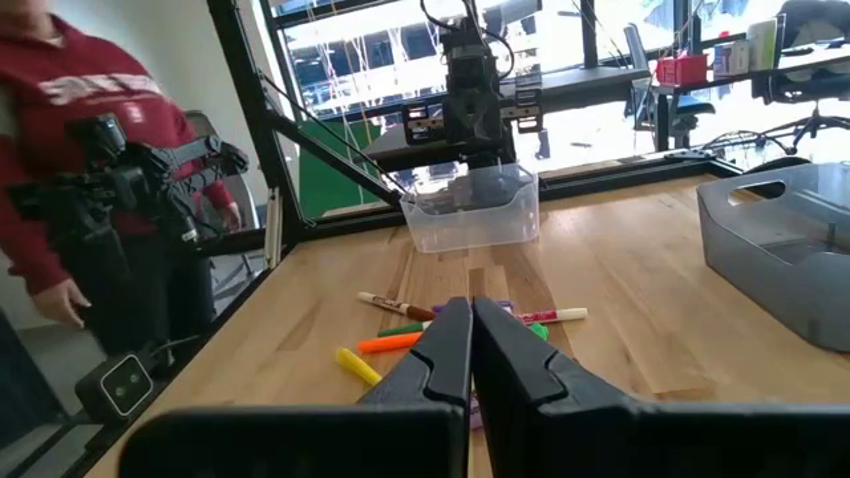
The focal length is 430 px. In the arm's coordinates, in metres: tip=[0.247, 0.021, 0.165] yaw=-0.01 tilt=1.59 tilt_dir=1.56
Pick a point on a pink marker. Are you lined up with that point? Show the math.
Pink marker: pixel (567, 314)
Going straight down, the gripper lands: below the image
Offset right in the image ≈ 0.085 m
Offset up in the image ≈ 0.270 m
Image right, in the arm's axes = (cos(yaw), sin(yaw)) = (cos(-0.01), sin(-0.01)) = (1.000, -0.010)
Image up, in the arm's axes = (-sin(yaw), cos(yaw)) = (0.010, 1.000)
Move = offset right * image right + offset up * image up = 0.085 * (1.000, -0.010) + 0.270 * (0.010, 1.000) = (0.088, 0.269) m
Target = tip + move = (0.247, 0.021) + (0.088, 0.269) = (0.335, 0.290) m
Length of the move = sqrt(0.088^2 + 0.269^2) = 0.283 m
Lined up (within 0.02 m)? 0.283 >= 0.02, so no
